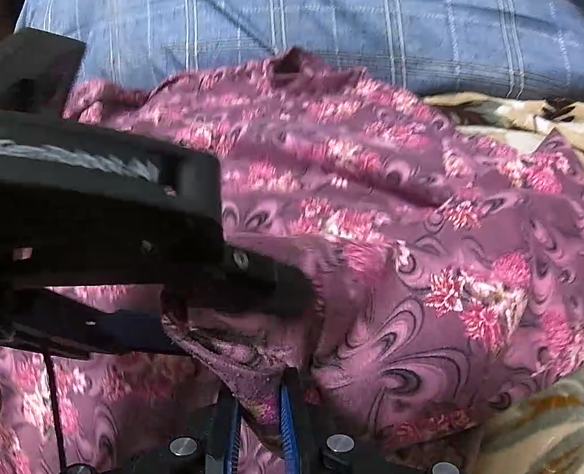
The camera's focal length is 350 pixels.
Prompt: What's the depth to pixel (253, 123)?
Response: 31.1 centimetres

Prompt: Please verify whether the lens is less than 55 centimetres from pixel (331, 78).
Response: Yes

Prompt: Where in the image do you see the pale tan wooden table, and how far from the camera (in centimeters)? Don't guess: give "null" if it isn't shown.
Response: null

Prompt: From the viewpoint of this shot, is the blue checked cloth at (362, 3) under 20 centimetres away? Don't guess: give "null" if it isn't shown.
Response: No

